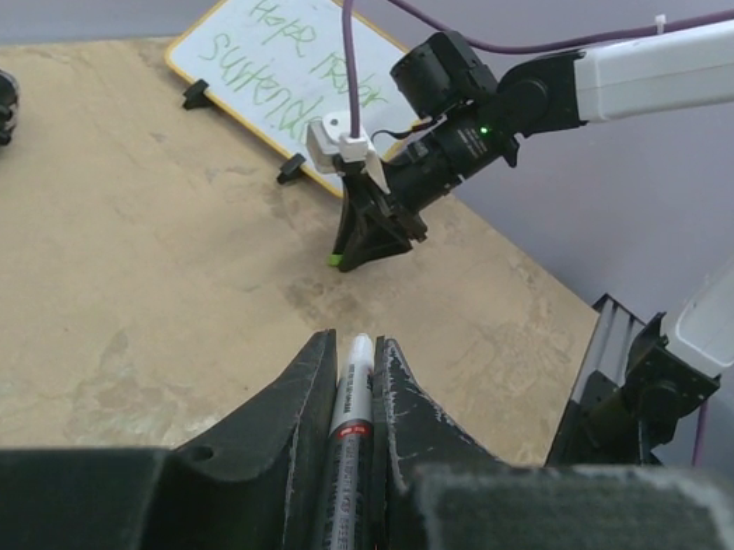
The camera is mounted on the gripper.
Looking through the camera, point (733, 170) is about 66.1 cm away.
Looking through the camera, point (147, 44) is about 71.7 cm away.
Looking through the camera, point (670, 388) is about 46.7 cm away.
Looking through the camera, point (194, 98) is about 64.6 cm away.
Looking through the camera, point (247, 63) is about 67.0 cm away.
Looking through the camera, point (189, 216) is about 53.4 cm away.
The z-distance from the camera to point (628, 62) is 39.2 cm.
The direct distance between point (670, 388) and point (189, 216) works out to 46.9 cm.
